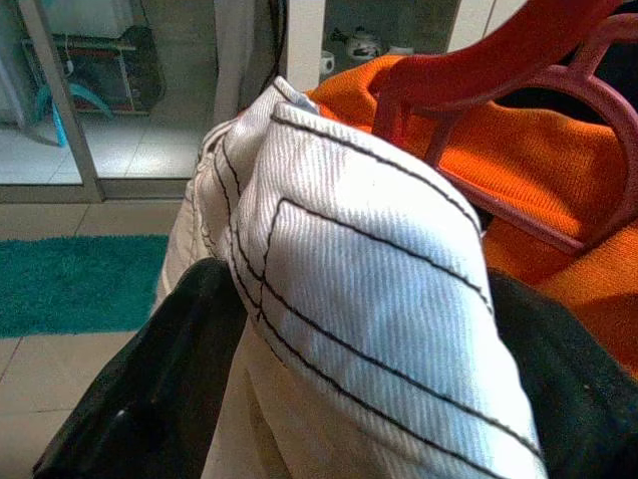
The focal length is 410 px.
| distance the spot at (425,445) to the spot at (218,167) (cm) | 8 |
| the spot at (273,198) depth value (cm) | 7 |
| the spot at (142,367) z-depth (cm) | 6 |
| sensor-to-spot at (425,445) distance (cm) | 5 |
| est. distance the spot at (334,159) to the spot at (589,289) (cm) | 10 |
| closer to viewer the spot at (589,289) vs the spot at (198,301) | spot at (198,301) |
